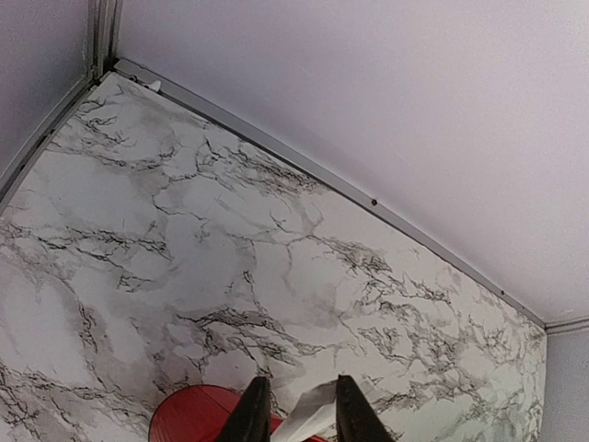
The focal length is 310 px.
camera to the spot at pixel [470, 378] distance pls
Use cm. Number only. 43
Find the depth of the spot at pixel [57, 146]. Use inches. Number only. 10
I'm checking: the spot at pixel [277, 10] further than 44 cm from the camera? No
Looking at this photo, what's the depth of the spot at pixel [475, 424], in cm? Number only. 40
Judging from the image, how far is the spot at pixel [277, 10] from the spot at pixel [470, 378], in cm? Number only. 58
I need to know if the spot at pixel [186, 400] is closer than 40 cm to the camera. Yes
